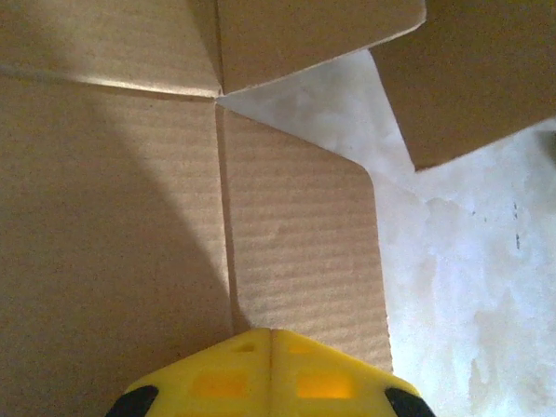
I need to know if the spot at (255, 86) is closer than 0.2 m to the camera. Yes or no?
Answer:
Yes
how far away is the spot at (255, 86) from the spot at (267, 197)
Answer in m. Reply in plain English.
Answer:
From the spot at (267, 197) to the spot at (255, 86) it is 0.030 m.
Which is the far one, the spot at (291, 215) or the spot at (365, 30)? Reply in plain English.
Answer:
In this photo, of the spot at (291, 215) and the spot at (365, 30), the more distant one is the spot at (291, 215).
